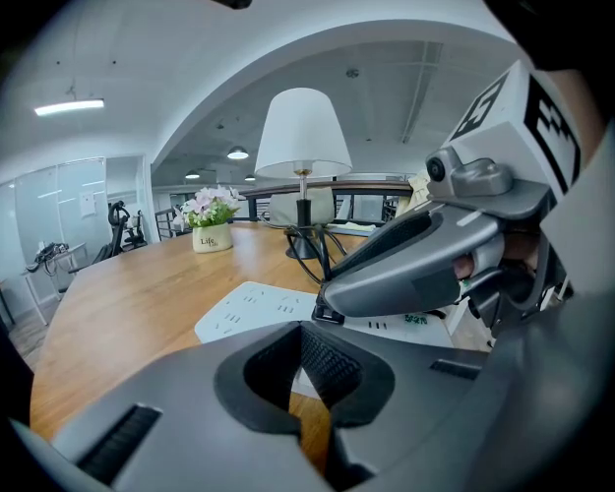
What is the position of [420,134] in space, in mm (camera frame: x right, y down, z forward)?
(3384, -3339, 3238)

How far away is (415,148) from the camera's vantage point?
3645 millimetres

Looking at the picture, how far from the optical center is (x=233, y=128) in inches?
120.17

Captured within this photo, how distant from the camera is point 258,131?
3.42m

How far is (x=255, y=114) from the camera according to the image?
2.68 metres

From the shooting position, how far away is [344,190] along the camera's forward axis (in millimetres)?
776

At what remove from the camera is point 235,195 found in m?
0.44

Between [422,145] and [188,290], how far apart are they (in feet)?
19.49

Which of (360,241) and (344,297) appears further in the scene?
(360,241)

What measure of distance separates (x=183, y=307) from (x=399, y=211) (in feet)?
3.11

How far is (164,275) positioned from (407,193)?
3.190 feet

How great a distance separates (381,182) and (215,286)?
815 mm

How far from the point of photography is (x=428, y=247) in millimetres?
57

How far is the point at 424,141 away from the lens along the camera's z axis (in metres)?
3.35

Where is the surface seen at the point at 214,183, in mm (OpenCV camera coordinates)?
(-3572, -2428, 4926)

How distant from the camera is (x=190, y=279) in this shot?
0.24m

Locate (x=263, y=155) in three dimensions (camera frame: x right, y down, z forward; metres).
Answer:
(-0.080, -0.165, 0.243)

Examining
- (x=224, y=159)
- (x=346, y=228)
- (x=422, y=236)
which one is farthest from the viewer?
(x=224, y=159)

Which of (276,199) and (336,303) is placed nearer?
(336,303)

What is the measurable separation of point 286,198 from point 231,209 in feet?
1.10

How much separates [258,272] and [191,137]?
5.00 m

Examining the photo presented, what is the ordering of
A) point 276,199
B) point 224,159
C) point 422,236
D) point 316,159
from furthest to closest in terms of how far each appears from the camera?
point 224,159, point 276,199, point 316,159, point 422,236

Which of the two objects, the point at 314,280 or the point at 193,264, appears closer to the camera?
the point at 314,280
